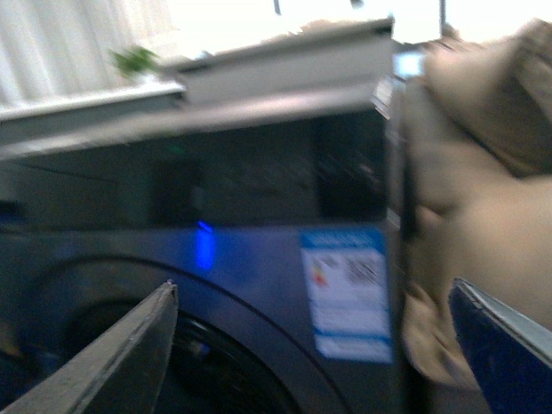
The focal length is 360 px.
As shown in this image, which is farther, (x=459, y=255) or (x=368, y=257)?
(x=459, y=255)

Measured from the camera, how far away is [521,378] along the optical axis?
0.071 m

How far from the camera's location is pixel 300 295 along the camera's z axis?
31.3 cm

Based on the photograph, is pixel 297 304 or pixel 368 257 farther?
pixel 297 304

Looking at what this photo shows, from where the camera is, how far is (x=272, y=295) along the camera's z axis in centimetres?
32.5

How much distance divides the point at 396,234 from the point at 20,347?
59.1cm

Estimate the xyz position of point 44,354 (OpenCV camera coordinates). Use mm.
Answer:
(-347, 221, 523)

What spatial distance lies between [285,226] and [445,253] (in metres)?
0.178

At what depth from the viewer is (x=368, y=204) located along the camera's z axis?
0.268 meters

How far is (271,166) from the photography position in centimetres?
28.9

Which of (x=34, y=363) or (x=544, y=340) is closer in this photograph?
(x=544, y=340)

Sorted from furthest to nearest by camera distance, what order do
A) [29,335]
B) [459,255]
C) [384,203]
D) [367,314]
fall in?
[29,335] > [459,255] > [367,314] > [384,203]

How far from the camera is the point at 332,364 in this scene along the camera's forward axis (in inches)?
13.08

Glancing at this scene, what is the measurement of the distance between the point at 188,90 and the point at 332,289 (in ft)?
2.510

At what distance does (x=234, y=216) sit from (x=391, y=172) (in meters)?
0.137

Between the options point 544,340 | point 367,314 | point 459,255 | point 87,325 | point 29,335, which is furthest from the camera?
point 29,335

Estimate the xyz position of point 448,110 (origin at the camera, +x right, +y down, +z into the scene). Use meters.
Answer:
(0.400, -0.224, 0.818)

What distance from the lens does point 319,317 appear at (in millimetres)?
315

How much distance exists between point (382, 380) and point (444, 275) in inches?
4.45

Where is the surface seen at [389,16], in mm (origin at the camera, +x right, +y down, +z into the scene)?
(239, -400, 741)

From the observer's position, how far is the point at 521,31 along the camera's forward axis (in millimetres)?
501

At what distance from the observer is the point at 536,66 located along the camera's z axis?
498 millimetres

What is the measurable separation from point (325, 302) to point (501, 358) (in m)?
0.235
